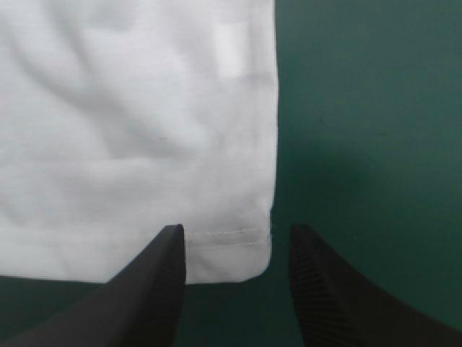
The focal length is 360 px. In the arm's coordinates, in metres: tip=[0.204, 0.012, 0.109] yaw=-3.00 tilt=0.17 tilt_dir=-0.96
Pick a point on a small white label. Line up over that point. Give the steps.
Small white label: pixel (231, 50)
Where the gripper would land: (238, 216)
Gap right in the picture ≈ -0.004 m
Gap up in the picture ≈ 0.068 m
Picture right, in the arm's axes = (cos(yaw), sin(yaw)) = (cos(-3.00), sin(-3.00)) = (-0.990, -0.141)
Picture up, in the arm's axes = (-sin(yaw), cos(yaw)) = (0.141, -0.990)
Move = gap right · picture right + gap up · picture up = -0.004 · (-0.990, -0.141) + 0.068 · (0.141, -0.990) = (0.014, -0.067) m
Goal = tip + move = (0.204, 0.012) + (0.014, -0.067) = (0.218, -0.055) m
Length of the move = √(0.014² + (-0.067)²) = 0.068 m
Lined up already (within 0.02 m)? 0.068 ≥ 0.02, so no
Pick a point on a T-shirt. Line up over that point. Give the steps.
T-shirt: pixel (145, 130)
Where the gripper would land: (238, 216)
Gap right in the picture ≈ -0.038 m
Gap up in the picture ≈ 0.037 m
Picture right, in the arm's axes = (cos(yaw), sin(yaw)) = (cos(-3.00), sin(-3.00)) = (-0.990, -0.141)
Picture up, in the arm's axes = (-sin(yaw), cos(yaw)) = (0.141, -0.990)
Move = gap right · picture right + gap up · picture up = -0.038 · (-0.990, -0.141) + 0.037 · (0.141, -0.990) = (0.043, -0.031) m
Goal = tip + move = (0.204, 0.012) + (0.043, -0.031) = (0.247, -0.019) m
Length of the move = √(0.043² + (-0.031)²) = 0.053 m
Lined up already (within 0.02 m)? 0.053 ≥ 0.02, so no
